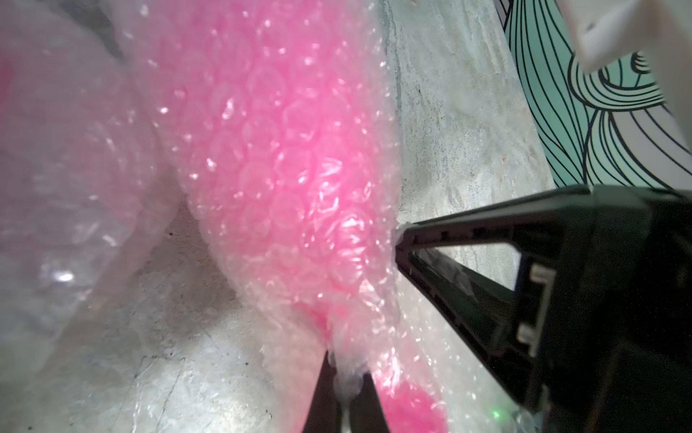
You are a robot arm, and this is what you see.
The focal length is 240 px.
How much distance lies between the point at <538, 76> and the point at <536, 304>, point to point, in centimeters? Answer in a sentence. Measured in 3D, the distance from the point at <538, 76> to the point at <536, 304> is 39.4 centimeters.
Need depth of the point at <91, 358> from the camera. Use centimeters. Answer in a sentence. The distance between the lens and the point at <91, 358> is 10.9 centimeters.
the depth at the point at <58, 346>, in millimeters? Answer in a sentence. From the lens, the point at <58, 346> is about 104 millimeters away.
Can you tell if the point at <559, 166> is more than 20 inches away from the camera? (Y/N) N
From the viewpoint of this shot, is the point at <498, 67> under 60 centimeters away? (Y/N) Y
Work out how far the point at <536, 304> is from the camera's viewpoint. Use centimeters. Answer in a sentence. From the viewpoint of this photo, the point at <536, 304> is 8.5 centimeters away.
